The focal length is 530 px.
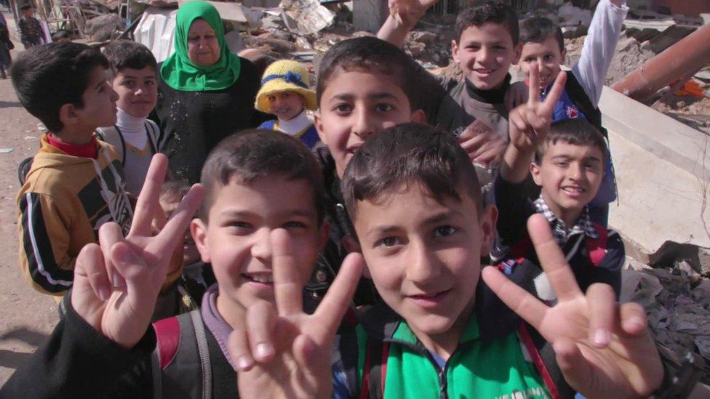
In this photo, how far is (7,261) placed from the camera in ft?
13.6

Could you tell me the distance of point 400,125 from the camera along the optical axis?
1453mm

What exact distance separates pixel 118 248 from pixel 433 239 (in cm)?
72

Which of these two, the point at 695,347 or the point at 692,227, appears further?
the point at 692,227

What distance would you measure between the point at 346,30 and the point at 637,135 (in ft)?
32.5

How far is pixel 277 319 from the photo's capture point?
3.54ft

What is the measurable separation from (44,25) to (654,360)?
12959 millimetres

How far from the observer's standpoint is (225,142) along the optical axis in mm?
1632

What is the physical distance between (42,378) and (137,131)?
1.87 m

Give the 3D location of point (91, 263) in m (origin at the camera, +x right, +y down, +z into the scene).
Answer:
(-0.59, 0.14, 1.18)

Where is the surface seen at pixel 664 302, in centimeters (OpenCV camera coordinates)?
(201, 67, 341)

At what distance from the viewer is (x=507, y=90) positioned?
2520 millimetres

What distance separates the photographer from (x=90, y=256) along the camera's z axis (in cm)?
118

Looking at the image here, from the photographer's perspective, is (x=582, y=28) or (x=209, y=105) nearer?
(x=209, y=105)

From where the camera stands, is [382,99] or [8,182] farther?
[8,182]

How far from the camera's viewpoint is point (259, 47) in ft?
33.0

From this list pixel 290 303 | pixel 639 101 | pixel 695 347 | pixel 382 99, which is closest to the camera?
pixel 290 303

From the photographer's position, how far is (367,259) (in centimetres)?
133

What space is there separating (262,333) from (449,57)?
37.9 ft

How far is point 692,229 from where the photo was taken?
3.92 metres

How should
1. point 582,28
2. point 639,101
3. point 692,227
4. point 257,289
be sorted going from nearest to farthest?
point 257,289 → point 692,227 → point 639,101 → point 582,28

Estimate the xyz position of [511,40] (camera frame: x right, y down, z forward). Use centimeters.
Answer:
(78, -80, 262)

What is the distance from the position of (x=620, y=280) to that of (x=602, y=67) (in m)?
1.40
